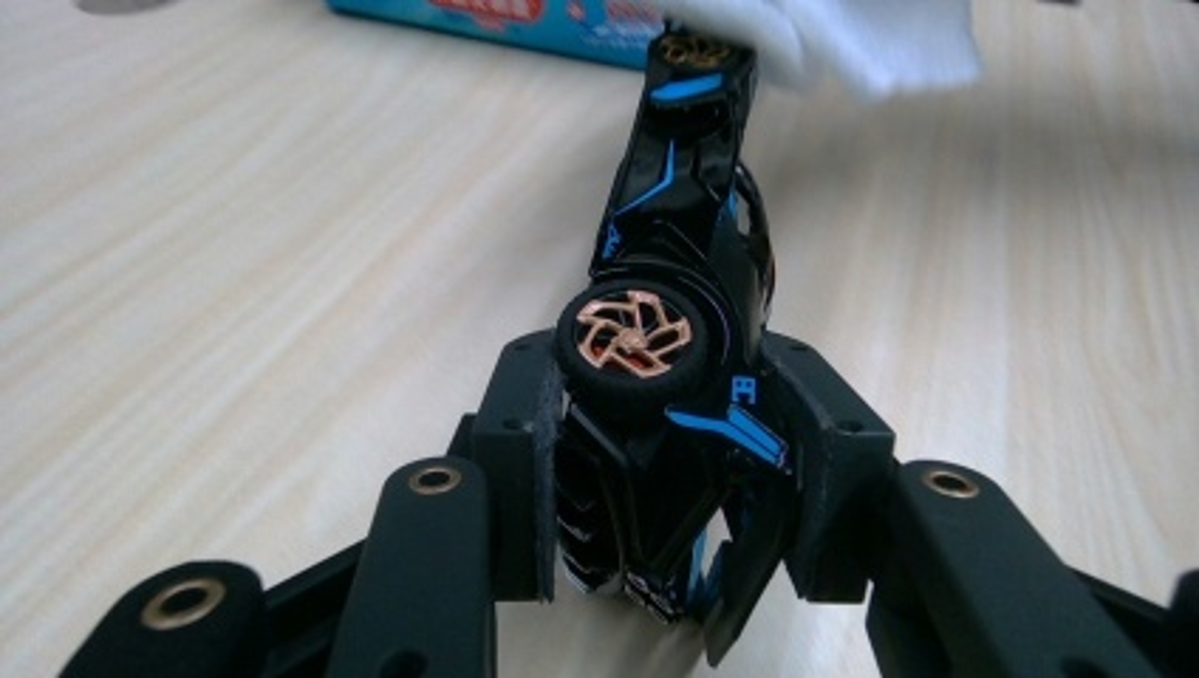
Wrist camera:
**With a horizontal ruler's zero at the left edge of the photo, which has the larger reading, the black tyre or the white wipe?
1. the white wipe
2. the black tyre**
1.

**If the white wipe were turned to face the black tyre, would it be facing to the right or left in the photo?
1. right
2. left**
2.

**With fake shallow focus locked on the nearest part of the scene, which of the white wipe or the black tyre would look softer?
1. the black tyre
2. the white wipe**
2.

**If someone denied that the black tyre is farther from the camera than the white wipe, would they be right or wrong?
1. right
2. wrong**
1.

